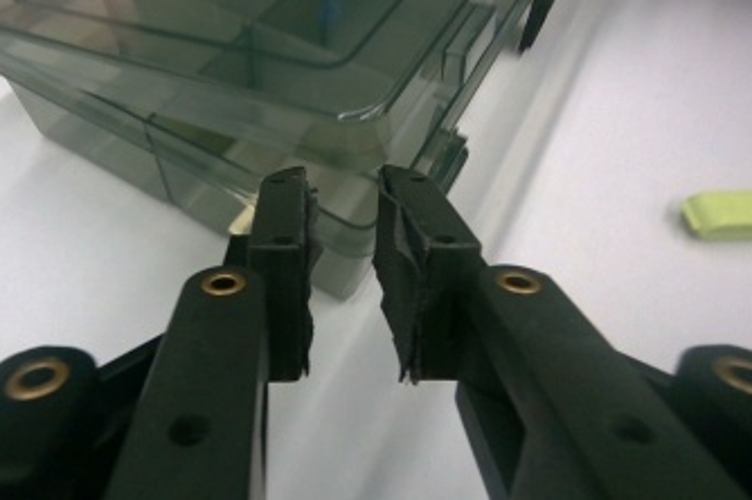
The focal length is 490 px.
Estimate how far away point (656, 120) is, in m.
0.195
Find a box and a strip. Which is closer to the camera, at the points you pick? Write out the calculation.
Box: at (206, 61), depth ≈ 13.3 cm
Strip: at (735, 215), depth ≈ 15.6 cm
Comparison: 13.3 < 15.6
Answer: box
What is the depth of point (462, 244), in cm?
7.7
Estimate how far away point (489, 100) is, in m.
0.198
